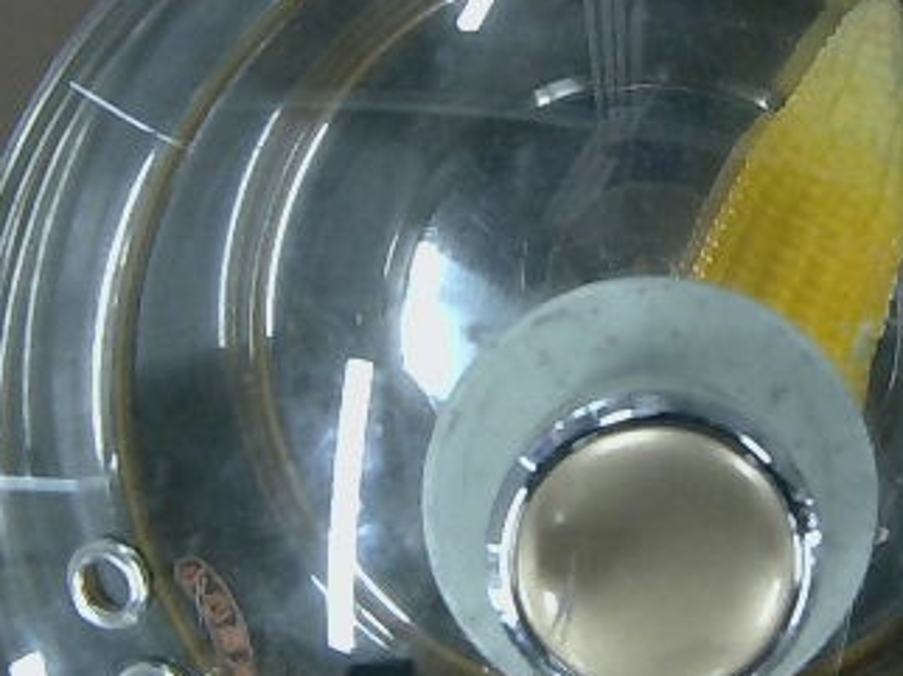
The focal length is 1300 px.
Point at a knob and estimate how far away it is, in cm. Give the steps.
Pixel: (660, 556)
Opposite edges: (553, 663), (755, 461)
Apparent size = √((755 - 553)² + (663 - 461)²) = 286 px
True size ≈ 3.9 cm
Distance = focal length · true size / apparent size = 1300 · 3.9 / 286 = 17.7 cm
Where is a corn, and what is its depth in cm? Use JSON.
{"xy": [828, 197], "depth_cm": 27.1}
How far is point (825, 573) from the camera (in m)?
0.186
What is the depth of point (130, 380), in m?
0.251
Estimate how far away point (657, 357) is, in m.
0.186
